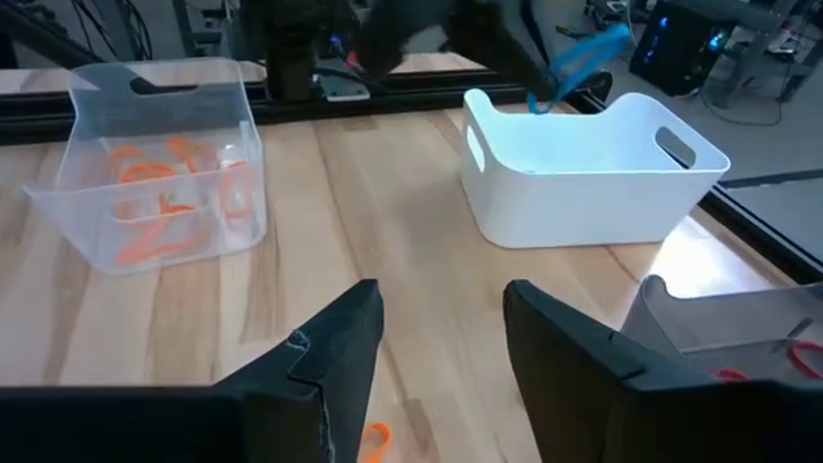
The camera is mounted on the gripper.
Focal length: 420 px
Prompt: Give the lateral move that would center the gripper on the white basket seen at (572,179). [mm]
Response: Right: 107 mm.

Prompt: If the gripper moves 90 mm in the direction it points, is it still short of the white basket seen at (572,179), or not? Answer yes or no.
Response: Yes.

